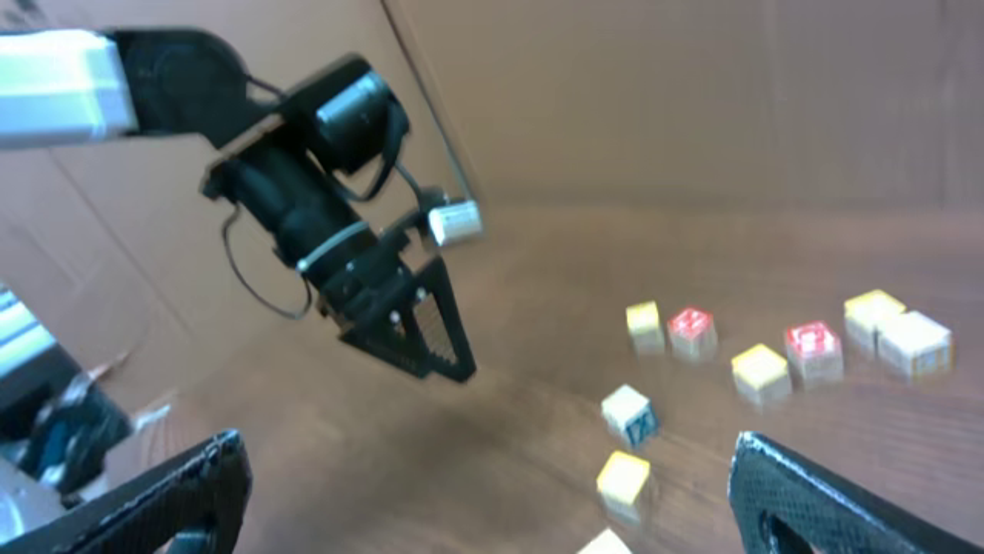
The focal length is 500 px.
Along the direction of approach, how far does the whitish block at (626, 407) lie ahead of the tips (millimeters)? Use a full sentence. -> Looking down the gripper's axis, the fingertips are behind the whitish block at (626, 407) by 253 millimeters.
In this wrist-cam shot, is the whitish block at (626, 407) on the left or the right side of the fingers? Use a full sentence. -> The lateral correction needed for the whitish block at (626, 407) is to the right.
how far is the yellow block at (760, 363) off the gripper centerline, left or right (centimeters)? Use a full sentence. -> The TCP must translate sideways to align with the yellow block at (760, 363), by 21.3 centimeters to the right.
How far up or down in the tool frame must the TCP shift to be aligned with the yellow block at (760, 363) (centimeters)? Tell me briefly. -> Shift 15.5 centimeters down.
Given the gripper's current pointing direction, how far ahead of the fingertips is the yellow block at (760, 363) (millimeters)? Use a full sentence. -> The yellow block at (760, 363) lies ahead of the gripper tips, along the gripper axis, by 257 millimeters.
